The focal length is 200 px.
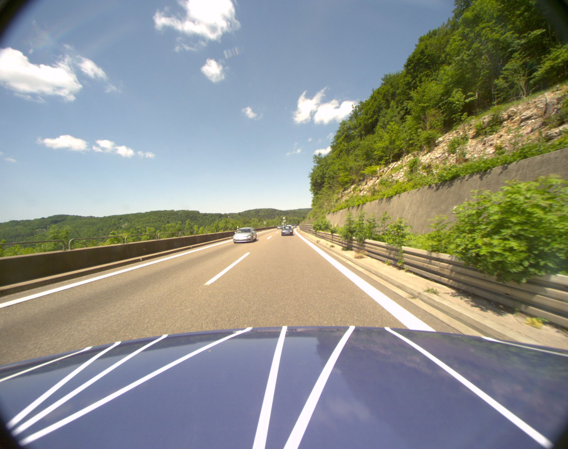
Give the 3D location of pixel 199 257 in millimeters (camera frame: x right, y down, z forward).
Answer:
(-4896, 1735, 11426)

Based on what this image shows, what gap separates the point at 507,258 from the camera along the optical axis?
2.52 meters

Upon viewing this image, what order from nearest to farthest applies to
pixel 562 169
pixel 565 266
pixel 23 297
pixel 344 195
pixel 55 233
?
pixel 565 266 → pixel 562 169 → pixel 23 297 → pixel 55 233 → pixel 344 195

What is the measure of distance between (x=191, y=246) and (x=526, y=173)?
17451mm

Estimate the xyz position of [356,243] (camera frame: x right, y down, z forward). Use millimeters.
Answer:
(3346, 781, 9378)

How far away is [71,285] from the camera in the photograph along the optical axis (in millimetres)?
6290

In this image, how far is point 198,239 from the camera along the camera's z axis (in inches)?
681

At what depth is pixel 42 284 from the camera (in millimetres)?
5882

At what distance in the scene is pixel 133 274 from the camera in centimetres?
760

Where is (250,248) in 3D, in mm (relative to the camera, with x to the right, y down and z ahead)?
(-2488, 1613, 14446)

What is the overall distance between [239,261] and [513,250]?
857 cm

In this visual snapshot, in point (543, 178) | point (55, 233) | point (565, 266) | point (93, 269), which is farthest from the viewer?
point (55, 233)

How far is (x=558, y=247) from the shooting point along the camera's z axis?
240 cm

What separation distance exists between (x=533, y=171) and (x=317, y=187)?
64.4 meters

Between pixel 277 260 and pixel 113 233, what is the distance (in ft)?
36.2

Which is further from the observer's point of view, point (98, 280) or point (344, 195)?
point (344, 195)

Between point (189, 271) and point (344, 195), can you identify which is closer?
point (189, 271)

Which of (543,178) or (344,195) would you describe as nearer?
(543,178)

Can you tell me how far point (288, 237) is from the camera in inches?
1014

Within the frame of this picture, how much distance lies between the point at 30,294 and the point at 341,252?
11027 millimetres

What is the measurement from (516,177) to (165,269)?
37.5ft

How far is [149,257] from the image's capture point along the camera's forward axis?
10514 mm

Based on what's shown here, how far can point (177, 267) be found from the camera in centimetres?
863
